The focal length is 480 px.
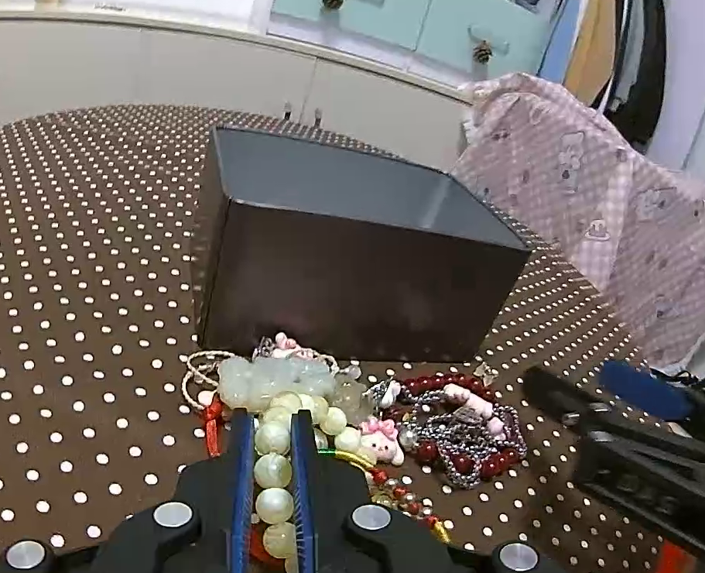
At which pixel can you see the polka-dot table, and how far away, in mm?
(22, 308), 162 mm

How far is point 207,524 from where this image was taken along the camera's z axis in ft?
0.227

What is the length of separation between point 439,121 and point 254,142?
3.199 feet

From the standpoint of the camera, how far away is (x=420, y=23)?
1.040m

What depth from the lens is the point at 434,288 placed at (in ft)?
0.668

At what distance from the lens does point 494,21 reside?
42.03 inches

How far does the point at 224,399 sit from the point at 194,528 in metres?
0.087

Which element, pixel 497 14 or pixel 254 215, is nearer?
pixel 254 215

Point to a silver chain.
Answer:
(463, 440)

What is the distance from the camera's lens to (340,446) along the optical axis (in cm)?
12.9

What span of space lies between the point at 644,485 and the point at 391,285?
0.408ft

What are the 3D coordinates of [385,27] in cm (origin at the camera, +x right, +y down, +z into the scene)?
(9.9, -61.7, 102.8)

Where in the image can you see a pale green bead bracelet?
(273,478)

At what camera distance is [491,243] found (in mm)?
198

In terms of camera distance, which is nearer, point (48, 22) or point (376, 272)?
point (376, 272)

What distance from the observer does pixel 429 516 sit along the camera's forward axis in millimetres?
153

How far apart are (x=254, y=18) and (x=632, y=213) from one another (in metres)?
1.005

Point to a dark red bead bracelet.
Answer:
(448,386)

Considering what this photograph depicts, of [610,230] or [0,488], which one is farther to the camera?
[610,230]

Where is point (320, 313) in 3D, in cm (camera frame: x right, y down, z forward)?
(-1.3, 1.1, 19.4)

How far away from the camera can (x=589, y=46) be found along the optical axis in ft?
3.516

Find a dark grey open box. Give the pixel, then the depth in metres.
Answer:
(347, 262), 0.183 metres
